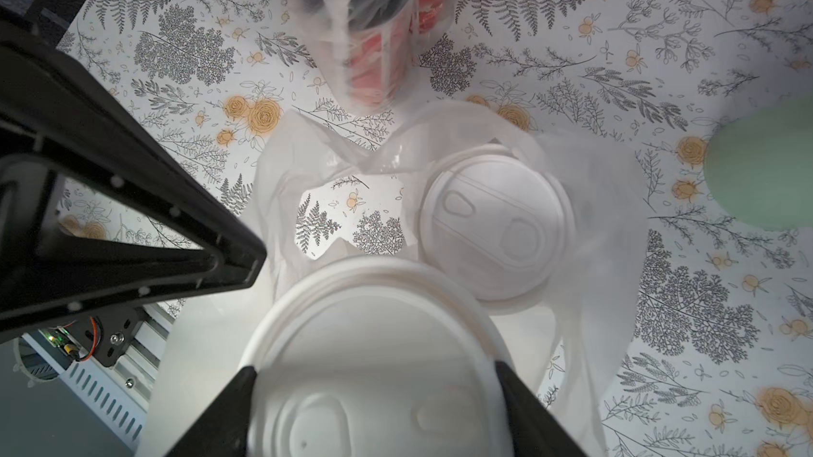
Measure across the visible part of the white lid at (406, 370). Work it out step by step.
Actual span ≈ 6.6 cm
Edges: (257, 370), (494, 370)
Span in pixels = 494 - 257 = 237 px
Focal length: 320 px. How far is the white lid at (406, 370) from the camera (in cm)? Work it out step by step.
Depth = focal length * actual span / span in pixels = 320 * 6.6 / 237 = 8.9 cm
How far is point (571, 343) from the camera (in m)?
0.314
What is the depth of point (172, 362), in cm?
37.1
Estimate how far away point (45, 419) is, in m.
0.385
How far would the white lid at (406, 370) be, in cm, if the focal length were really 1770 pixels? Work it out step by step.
Depth = focal length * actual span / span in pixels = 1770 * 6.6 / 237 = 49.3 cm
